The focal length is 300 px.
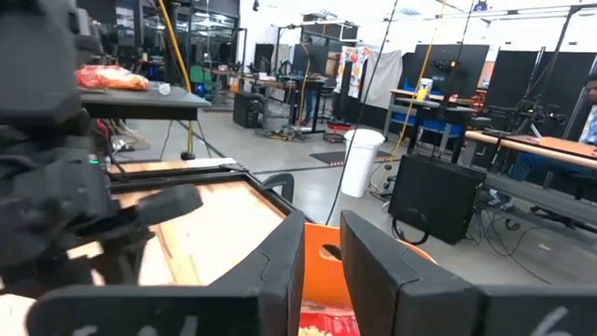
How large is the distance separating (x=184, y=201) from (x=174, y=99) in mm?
857

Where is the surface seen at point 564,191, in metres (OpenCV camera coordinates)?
(2.009, 0.169, 2.234)

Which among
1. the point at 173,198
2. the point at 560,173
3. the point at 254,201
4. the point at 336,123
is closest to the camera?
the point at 173,198

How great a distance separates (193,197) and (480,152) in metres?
2.686

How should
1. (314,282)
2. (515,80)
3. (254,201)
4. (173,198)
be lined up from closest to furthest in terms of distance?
1. (173,198)
2. (314,282)
3. (254,201)
4. (515,80)

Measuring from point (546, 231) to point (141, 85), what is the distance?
2.956 meters

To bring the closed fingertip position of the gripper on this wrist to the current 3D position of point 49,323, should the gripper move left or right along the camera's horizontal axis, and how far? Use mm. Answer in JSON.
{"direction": "left", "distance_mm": 39}

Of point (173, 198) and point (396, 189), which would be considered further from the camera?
point (396, 189)

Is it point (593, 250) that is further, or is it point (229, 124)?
point (229, 124)

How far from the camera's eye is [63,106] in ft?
0.558

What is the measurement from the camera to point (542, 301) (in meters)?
0.034

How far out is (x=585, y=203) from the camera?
2059mm

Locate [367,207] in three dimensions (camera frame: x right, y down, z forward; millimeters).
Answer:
(601, 326, 2562)

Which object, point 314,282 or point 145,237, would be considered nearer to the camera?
point 145,237

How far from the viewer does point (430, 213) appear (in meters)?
2.213

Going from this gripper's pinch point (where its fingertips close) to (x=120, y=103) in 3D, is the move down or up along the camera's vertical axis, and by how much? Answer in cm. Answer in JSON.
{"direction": "up", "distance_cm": 20.8}

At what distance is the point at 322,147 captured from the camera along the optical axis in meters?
4.182

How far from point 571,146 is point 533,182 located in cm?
35.5

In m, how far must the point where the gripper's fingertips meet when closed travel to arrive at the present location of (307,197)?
2.460

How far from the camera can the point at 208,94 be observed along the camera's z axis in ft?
16.503

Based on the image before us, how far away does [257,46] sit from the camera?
4.831 meters

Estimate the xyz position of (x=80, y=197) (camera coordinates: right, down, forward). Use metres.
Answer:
(-0.139, 0.018, 0.193)

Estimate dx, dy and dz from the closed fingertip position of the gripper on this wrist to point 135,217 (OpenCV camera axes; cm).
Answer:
(-13.3, 1.8, 12.0)

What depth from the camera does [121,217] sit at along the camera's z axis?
8.84 inches

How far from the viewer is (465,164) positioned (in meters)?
2.505

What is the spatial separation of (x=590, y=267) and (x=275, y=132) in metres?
3.441

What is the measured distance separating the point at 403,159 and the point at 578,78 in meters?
1.925
